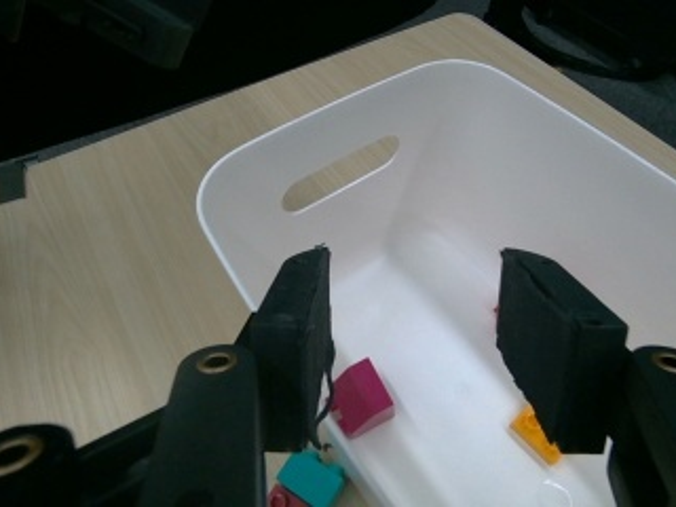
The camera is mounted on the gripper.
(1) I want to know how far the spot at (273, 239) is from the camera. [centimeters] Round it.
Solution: about 27 cm
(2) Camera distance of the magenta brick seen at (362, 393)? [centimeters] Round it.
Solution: about 26 cm
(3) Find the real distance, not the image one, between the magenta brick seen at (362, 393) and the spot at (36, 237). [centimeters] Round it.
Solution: about 30 cm
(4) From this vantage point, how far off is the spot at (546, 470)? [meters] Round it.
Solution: about 0.26 m
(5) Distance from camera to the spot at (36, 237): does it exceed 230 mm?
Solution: yes
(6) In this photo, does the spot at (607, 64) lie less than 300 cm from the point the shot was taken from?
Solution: yes
